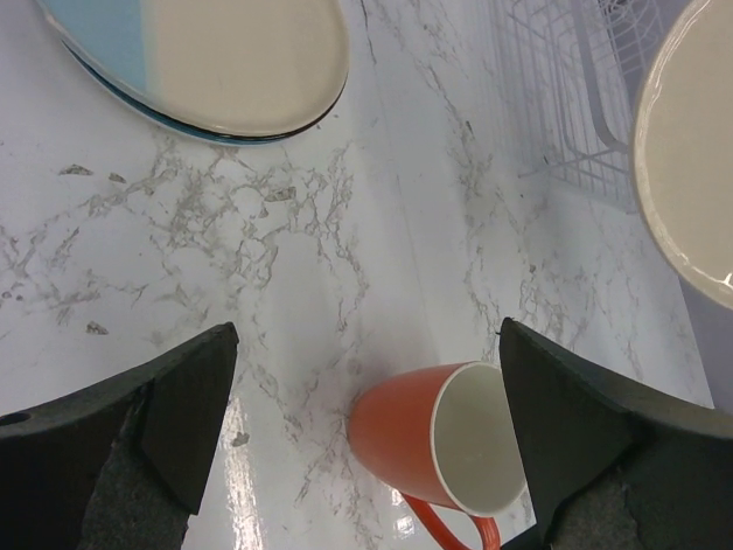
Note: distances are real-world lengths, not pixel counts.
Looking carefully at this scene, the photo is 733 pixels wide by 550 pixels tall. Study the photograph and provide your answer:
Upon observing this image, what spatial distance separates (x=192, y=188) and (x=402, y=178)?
0.182 m

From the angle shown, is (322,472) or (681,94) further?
(322,472)

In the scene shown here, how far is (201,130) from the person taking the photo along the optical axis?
268 millimetres

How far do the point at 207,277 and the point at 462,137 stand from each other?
0.300 metres

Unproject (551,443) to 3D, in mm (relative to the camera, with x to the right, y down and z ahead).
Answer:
(43, 39, 105)

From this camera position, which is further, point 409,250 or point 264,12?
point 409,250

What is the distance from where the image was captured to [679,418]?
0.070 m

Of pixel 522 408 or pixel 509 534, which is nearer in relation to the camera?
pixel 522 408

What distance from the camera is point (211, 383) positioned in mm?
127

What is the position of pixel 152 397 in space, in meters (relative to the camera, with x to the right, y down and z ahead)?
(-0.044, 0.025, 0.093)

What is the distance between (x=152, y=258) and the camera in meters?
0.272

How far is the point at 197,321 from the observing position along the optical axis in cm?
27.9

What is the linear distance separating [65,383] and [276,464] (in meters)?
0.127

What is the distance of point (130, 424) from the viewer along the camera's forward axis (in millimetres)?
85

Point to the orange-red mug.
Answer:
(440, 433)

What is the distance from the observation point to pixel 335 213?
0.354 m

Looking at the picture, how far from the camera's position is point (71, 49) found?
23.2 cm

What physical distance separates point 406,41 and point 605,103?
387mm
